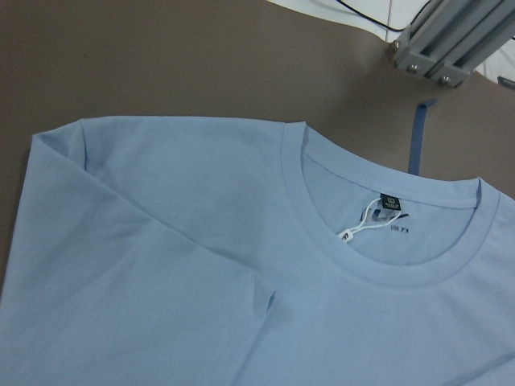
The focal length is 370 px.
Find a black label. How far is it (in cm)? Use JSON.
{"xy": [390, 203], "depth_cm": 29.5}
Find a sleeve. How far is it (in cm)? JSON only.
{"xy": [115, 301], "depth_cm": 23.4}
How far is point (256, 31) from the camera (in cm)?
32.6
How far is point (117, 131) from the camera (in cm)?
27.0
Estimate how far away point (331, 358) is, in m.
0.251
